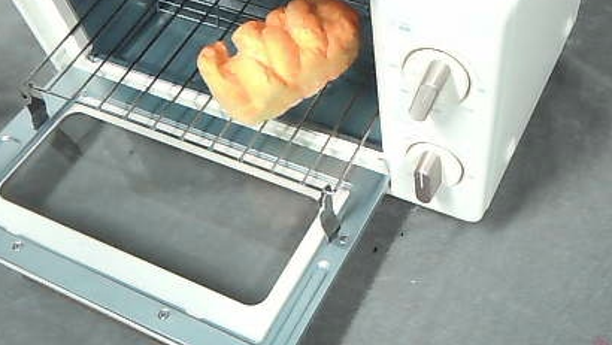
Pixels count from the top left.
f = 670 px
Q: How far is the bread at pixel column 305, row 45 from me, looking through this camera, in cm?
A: 42.3 cm
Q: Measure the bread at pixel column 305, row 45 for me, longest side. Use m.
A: 0.109 m
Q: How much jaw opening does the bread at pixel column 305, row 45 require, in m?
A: 0.056 m
